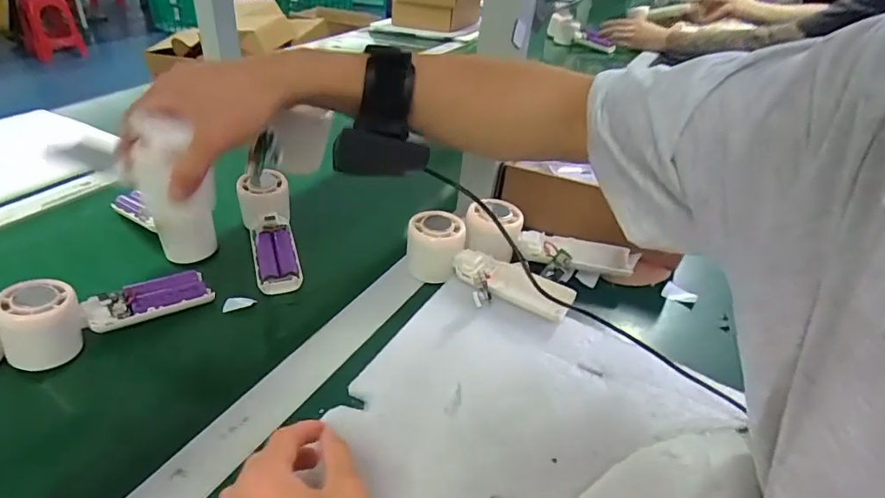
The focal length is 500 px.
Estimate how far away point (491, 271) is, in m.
0.446
